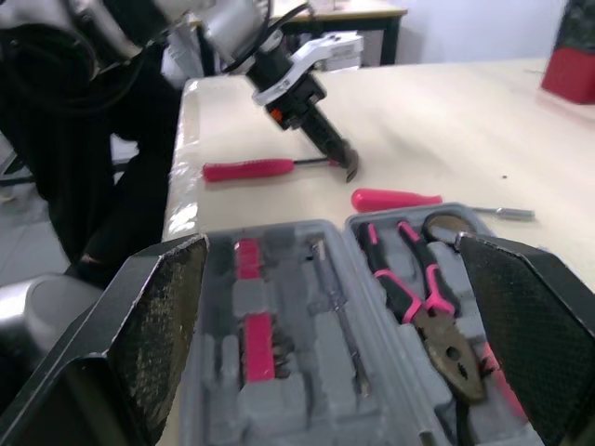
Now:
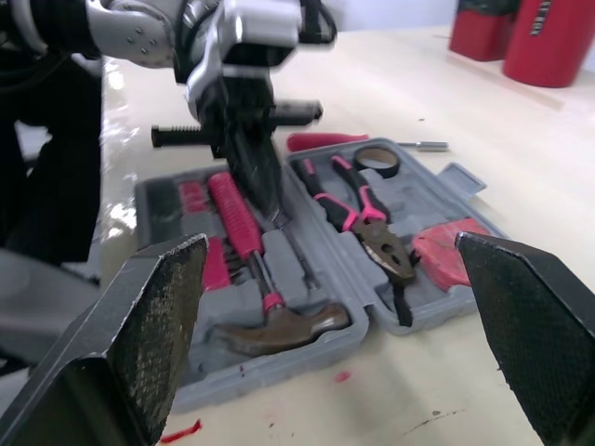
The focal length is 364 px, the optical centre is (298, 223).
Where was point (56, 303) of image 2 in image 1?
hidden
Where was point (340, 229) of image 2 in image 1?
[401, 320]
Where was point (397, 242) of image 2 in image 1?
[465, 346]
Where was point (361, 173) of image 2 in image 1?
[430, 246]
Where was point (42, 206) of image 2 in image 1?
[116, 218]
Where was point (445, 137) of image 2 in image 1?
[532, 202]
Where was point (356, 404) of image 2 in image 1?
out of view
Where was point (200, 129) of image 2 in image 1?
moved
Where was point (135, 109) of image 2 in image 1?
[204, 145]
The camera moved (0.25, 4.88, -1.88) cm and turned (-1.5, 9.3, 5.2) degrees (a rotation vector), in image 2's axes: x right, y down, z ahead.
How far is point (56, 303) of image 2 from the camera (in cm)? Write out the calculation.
Same point in image 1: hidden, so can't triangulate
Estimated depth ≈ 36.6 cm
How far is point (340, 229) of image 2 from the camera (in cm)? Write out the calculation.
Same point in image 1: (401, 320)
Lens distortion: small
Without the rotation = (401, 320) rotated by (1.5, -9.3, -5.2) degrees = (347, 300)
Shift in y = 300 − 229 = 71 px
Pixels from centre = 300 − 223 = 77 px
Depth = (focal length × move down − pixels from centre × move ahead) ÷ shift = (364 × 4.88 − 77 × (-1.88)) ÷ 71 = (1776.32 − (-144.76)) ÷ 71 = 1921.08 ÷ 71 = 27.1 cm
